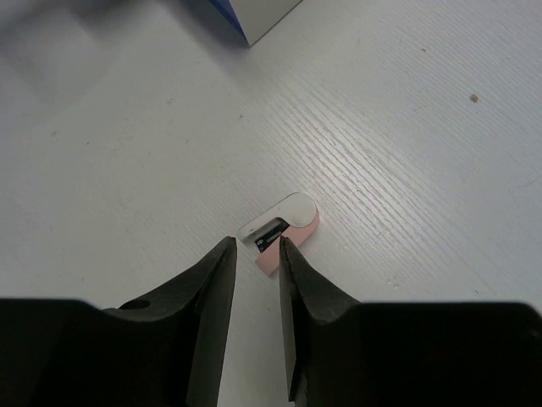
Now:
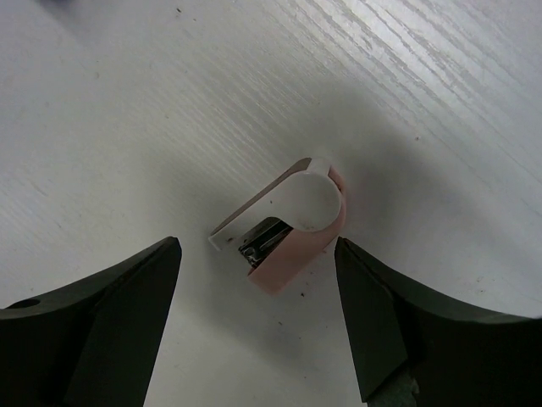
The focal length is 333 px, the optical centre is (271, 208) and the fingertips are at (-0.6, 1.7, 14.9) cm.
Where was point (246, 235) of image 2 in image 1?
[261, 229]
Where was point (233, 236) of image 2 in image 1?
[254, 227]
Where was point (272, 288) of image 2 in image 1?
[268, 272]
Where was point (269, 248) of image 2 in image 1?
[271, 240]
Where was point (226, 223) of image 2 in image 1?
[251, 220]
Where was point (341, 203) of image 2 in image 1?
[317, 211]
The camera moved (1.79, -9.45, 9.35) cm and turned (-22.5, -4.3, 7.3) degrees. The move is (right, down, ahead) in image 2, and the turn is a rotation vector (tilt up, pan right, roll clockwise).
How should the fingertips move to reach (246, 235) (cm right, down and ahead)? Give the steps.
Same point in image 1: (261, 229)
Lens distortion: small
Without the rotation = (261, 229) rotated by (22.5, 4.3, -7.3) degrees = (281, 94)
Shift in y = 94 - 235 = -141 px
Pixels from centre = 94 - 208 = -114 px
Depth = (focal length * move down - pixels from centre * move ahead) / shift = (333 * (-9.45) - (-114) * 9.35) / (-141) = (-3146.85 - (-1065.9)) / (-141) = -2080.95 / (-141) = 14.8 cm
Right of the camera = (x - centre x) * depth / focal length = (246 - 271) * 14.8 / 333 = -1.1 cm
Down from the camera = (y - centre y) * depth / focal length = (235 - 208) * 14.8 / 333 = 1.2 cm
Offset = (right, down, depth) - fingertips = (-1.1, 1.2, 14.8) - (-0.6, 1.7, 14.9) = (-0.5, -0.5, -0.1) cm
Between the fingers? yes
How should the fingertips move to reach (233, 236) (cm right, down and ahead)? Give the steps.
Same point in image 1: (254, 227)
Lens distortion: small
Without the rotation = (254, 227) rotated by (22.5, 4.3, -7.3) degrees = (273, 93)
Shift in y = 93 - 236 = -143 px
Pixels from centre = 93 - 208 = -115 px
Depth = (focal length * move down - pixels from centre * move ahead) / shift = (333 * (-9.45) - (-115) * 9.35) / (-143) = (-3146.85 - (-1075.25)) / (-143) = -2071.6 / (-143) = 14.5 cm
Right of the camera = (x - centre x) * depth / focal length = (233 - 271) * 14.5 / 333 = -1.7 cm
Down from the camera = (y - centre y) * depth / focal length = (236 - 208) * 14.5 / 333 = 1.2 cm
Offset = (right, down, depth) - fingertips = (-1.7, 1.2, 14.5) - (-0.6, 1.7, 14.9) = (-1.1, -0.5, -0.4) cm
Between the fingers? yes
